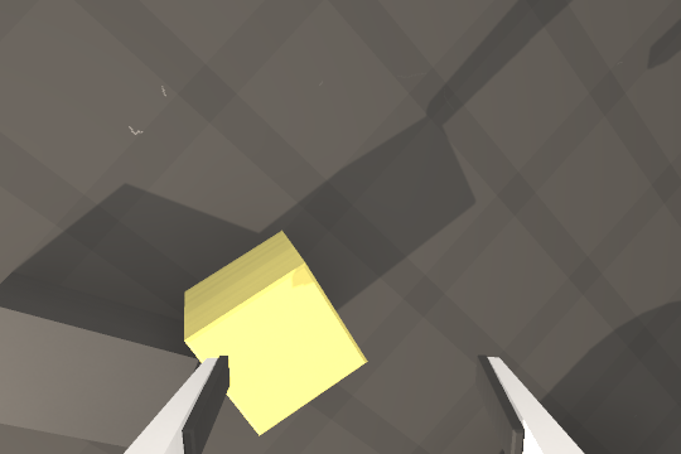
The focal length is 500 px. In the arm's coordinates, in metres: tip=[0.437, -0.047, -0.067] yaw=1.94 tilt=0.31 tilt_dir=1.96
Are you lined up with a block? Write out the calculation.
Block: pixel (270, 332)
Where the gripper would land: (325, 325)
Gap right in the picture: about -0.015 m
Gap up in the picture: about -0.001 m
Picture right, in the arm's axes = (cos(yaw), sin(yaw)) = (cos(1.94), sin(1.94)) = (-0.361, 0.933)
Picture up, in the arm's axes = (-sin(yaw), cos(yaw)) = (-0.933, -0.361)
Move = gap right * picture right + gap up * picture up = -0.015 * (-0.361, 0.933) + (-0.001) * (-0.933, -0.361) = (0.006, -0.014) m
Goal = tip + move = (0.437, -0.047) + (0.006, -0.014) = (0.443, -0.061) m
Distance to move = sqrt(0.006^2 + (-0.014)^2) = 0.015 m
Lined up (within 0.02 m)? 0.015 < 0.02, so yes
